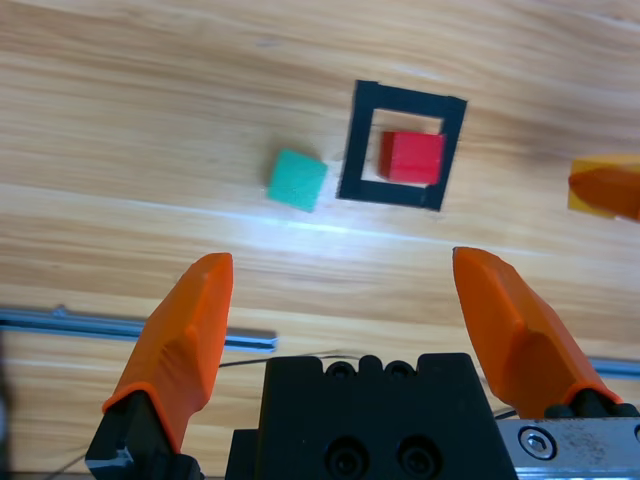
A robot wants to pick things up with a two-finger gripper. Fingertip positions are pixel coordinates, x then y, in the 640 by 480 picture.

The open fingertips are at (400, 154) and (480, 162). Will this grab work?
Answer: No

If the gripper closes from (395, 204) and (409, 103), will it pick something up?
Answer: Yes

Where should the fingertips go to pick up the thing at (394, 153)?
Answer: [[394, 197], [416, 112]]

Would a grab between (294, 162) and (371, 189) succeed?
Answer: No

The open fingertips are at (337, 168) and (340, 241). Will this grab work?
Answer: No

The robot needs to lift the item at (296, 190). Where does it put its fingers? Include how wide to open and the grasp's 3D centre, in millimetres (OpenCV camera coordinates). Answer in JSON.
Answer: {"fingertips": [[261, 165], [328, 188]], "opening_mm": 61, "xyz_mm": [-20, -57, 340]}

